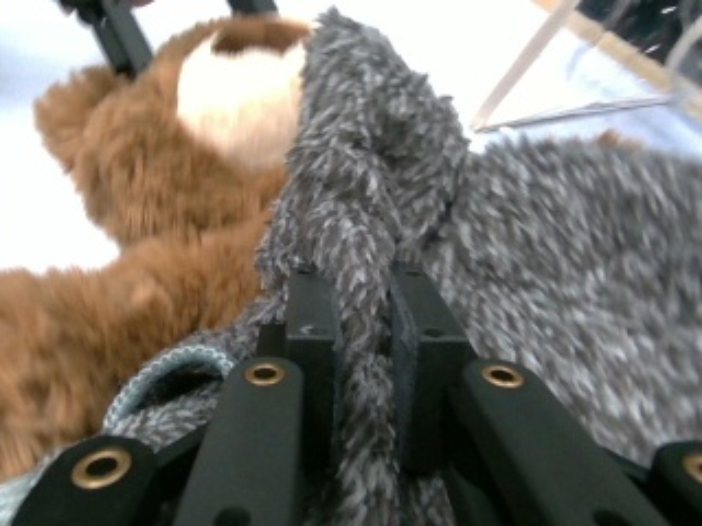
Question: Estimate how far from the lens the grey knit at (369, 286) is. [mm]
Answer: It's 93mm away.

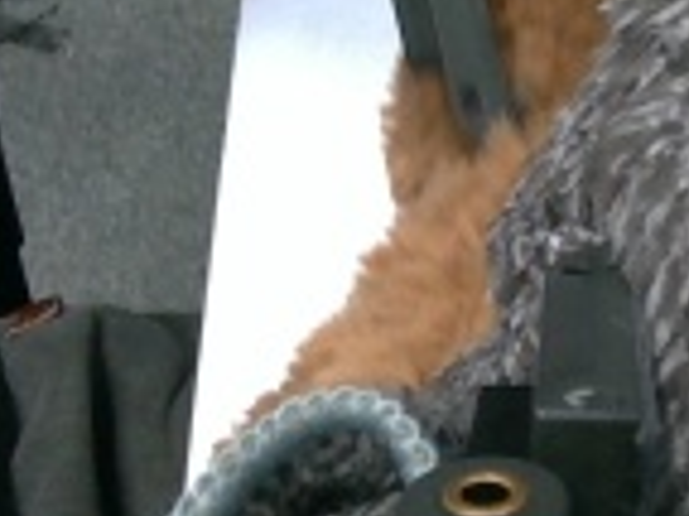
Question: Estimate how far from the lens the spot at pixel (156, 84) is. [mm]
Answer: It's 1310mm away.

